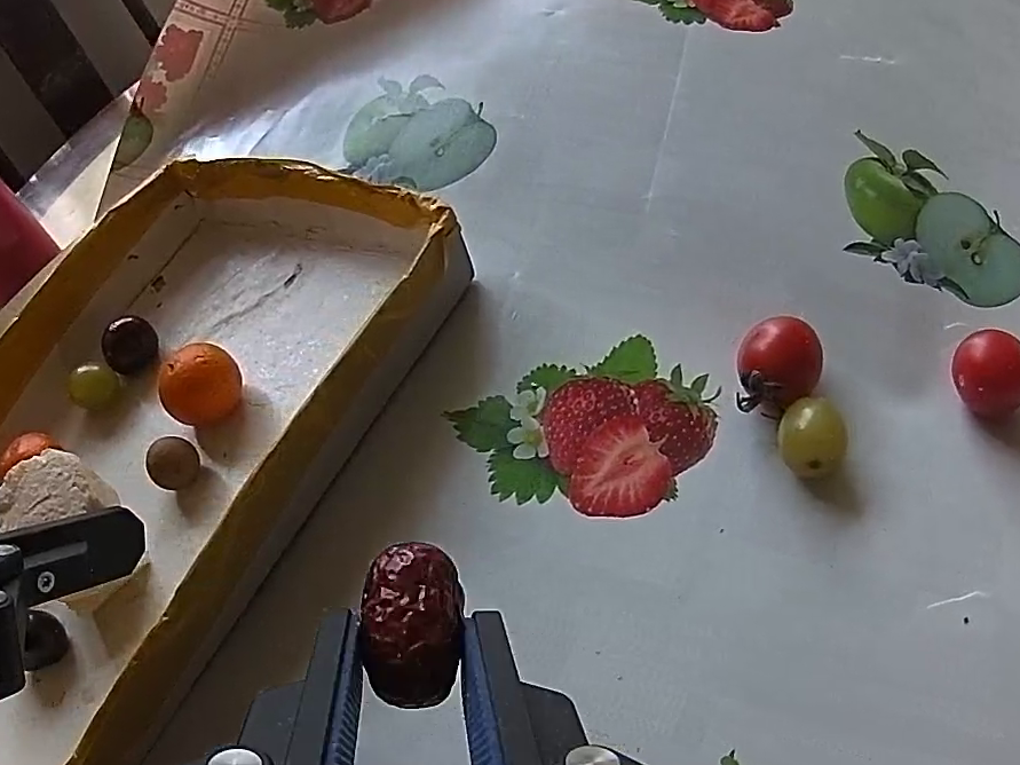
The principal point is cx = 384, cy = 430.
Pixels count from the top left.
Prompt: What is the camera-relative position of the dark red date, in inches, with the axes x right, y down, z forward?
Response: (0.0, 1.0, 4.8)

